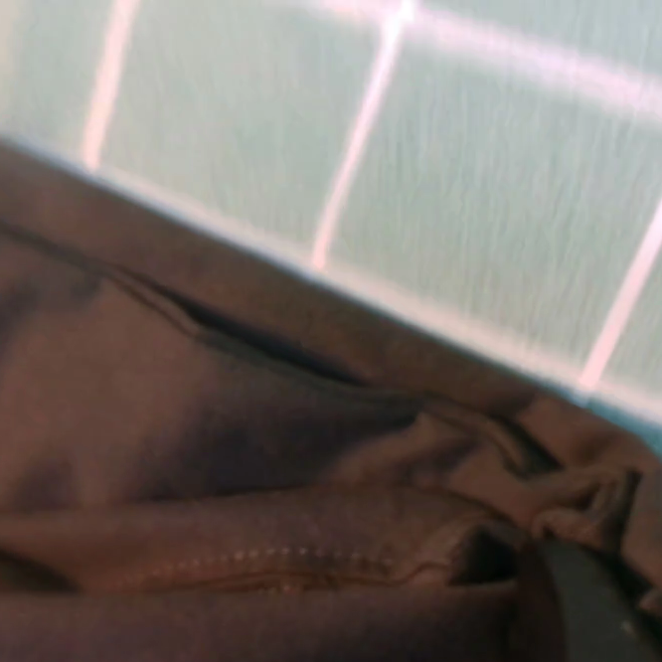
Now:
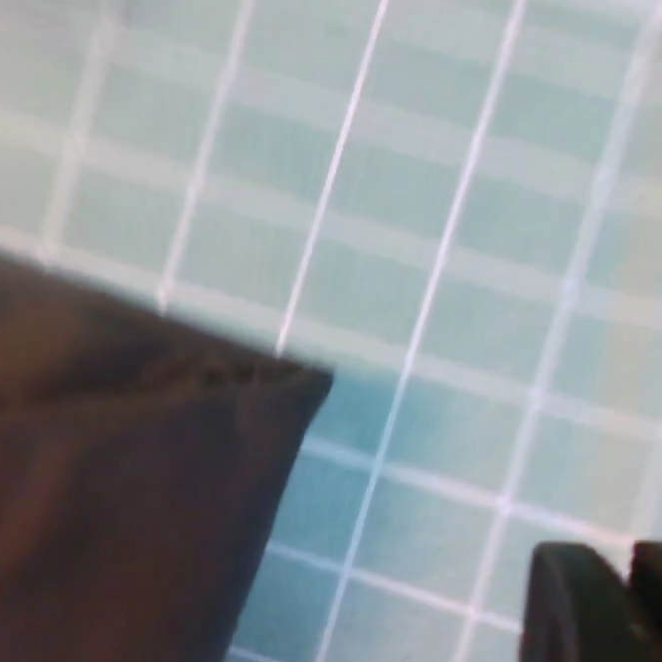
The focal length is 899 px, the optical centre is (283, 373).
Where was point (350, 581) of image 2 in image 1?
out of view
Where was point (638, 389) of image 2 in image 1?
out of view
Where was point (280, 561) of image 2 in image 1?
out of view
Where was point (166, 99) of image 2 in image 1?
out of view
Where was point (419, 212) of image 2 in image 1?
out of view
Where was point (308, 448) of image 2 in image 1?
out of view
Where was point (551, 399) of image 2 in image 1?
out of view
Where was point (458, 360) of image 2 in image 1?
out of view
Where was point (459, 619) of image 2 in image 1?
out of view
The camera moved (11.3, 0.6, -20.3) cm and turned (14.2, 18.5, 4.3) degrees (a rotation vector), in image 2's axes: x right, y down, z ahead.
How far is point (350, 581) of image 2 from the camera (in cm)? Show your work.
Match in image 1: out of view, so can't triangulate
Depth ≈ 33.2 cm
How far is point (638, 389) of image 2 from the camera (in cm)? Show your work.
Match in image 1: out of view, so can't triangulate
Depth ≈ 32.7 cm
